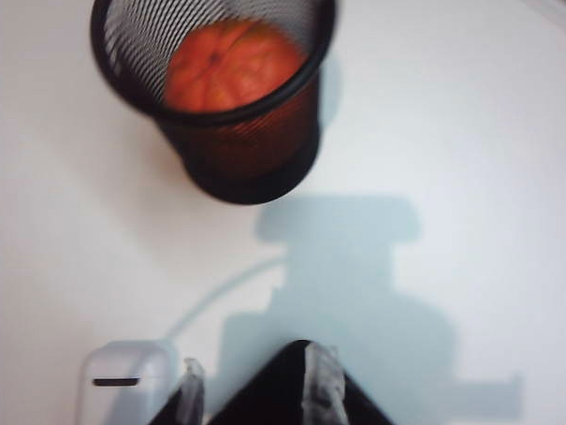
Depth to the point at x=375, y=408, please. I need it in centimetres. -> 20 centimetres from the camera.
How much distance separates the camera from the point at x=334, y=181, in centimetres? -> Close to 24 centimetres.
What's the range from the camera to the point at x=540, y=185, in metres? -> Estimated at 0.23 metres.
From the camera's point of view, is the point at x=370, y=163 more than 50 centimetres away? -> No.
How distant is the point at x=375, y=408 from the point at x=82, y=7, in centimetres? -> Around 30 centimetres, point to point.
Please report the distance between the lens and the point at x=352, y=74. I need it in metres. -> The point at x=352, y=74 sits about 0.25 metres away.
